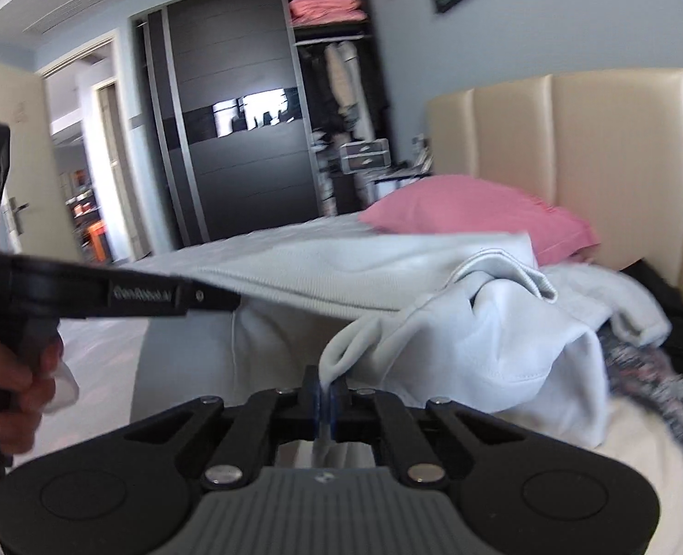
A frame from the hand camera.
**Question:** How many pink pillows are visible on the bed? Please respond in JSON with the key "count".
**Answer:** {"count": 1}

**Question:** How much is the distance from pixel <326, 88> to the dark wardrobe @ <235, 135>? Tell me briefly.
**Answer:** Approximately 75 cm.

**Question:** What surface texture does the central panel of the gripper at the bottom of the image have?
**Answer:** The panel has a texture of parallel ridges.

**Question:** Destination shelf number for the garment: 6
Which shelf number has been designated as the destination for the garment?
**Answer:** The designated destination is shelf number 6.

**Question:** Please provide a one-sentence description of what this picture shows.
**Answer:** The picture shows a bedroom in which a black gripper is holding a pale piece of fabric over a bed, with a padded headboard, a wardrobe and an open doorway in the background.

